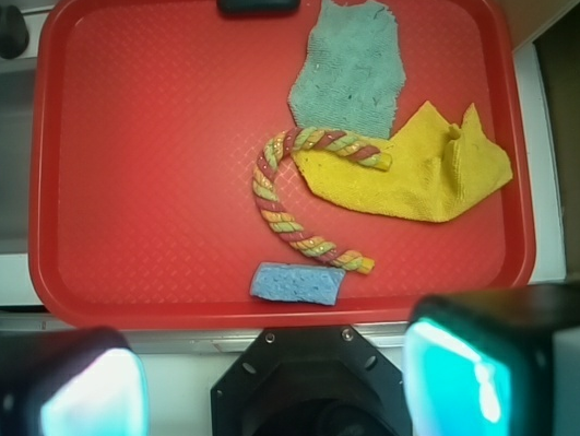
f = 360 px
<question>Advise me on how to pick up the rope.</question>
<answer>Grip it around the middle.</answer>
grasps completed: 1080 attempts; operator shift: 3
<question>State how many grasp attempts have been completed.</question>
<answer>1080 grasp attempts have been completed.</answer>
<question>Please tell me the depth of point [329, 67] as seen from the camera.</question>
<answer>29.6 centimeters</answer>
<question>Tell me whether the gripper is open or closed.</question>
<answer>The gripper is open.</answer>
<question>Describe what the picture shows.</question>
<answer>A red tray holds a twisted multicoloured rope, a yellow cloth, a pale blue-green cloth and a blue sponge, with a robot gripper at the bottom of the view.</answer>
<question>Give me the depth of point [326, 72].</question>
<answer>29.6 centimeters</answer>
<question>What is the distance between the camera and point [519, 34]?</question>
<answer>29.3 centimeters</answer>
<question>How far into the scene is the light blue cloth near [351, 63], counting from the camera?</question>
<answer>29.8 centimeters</answer>
